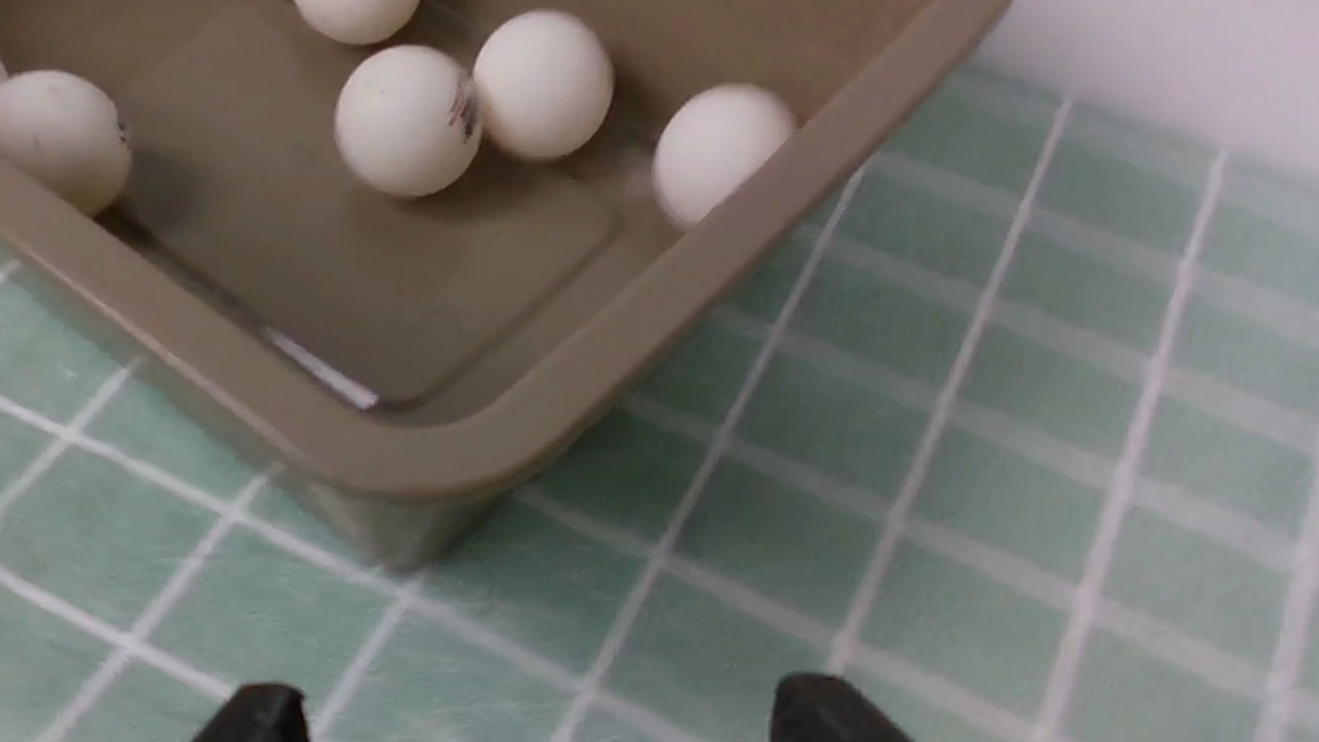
Let's figure out how wide the ball at (408, 108) is. I need it in cm. Digits only. 4.1
How far is the box from me, looking through this camera (cm)? Digits only. 38.6
Report the depth value at the ball at (408, 108). I need it in cm. Digits only. 38.7
